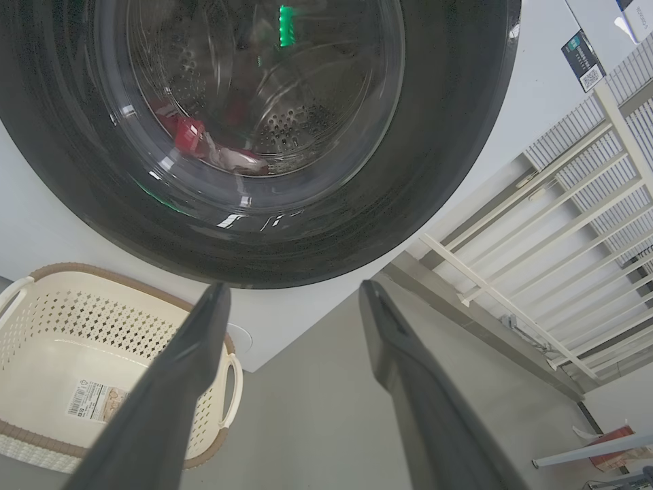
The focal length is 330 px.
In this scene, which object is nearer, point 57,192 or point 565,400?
point 57,192

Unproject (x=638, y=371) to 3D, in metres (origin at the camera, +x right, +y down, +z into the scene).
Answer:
(2.324, 0.939, 2.525)

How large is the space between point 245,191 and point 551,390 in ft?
9.101

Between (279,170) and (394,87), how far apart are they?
18.4 centimetres

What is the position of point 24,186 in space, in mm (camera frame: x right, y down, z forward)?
(-368, -73, 366)

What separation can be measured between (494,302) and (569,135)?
1003 millimetres

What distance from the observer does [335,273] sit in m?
0.445

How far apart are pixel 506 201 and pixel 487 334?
774 millimetres

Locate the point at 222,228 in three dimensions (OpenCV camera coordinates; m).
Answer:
(-0.132, -0.020, 0.412)

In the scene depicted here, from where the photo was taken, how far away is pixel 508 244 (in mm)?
1823

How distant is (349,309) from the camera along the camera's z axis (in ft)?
3.871

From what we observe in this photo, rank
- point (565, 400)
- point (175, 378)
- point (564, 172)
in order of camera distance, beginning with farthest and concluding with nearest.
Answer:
point (565, 400) > point (564, 172) > point (175, 378)

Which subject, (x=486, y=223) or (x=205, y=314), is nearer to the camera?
(x=205, y=314)

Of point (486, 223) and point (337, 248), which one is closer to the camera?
point (337, 248)

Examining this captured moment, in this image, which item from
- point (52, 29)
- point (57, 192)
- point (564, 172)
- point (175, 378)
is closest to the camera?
point (175, 378)

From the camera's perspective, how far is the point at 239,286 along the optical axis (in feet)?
1.442

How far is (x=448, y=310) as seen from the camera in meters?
1.847

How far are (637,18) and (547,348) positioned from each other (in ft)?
8.507

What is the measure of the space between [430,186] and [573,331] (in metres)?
2.569

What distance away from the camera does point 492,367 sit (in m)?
1.835

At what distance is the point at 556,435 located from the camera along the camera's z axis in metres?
1.896

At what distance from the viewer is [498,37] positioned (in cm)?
30.8

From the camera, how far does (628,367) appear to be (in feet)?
8.337
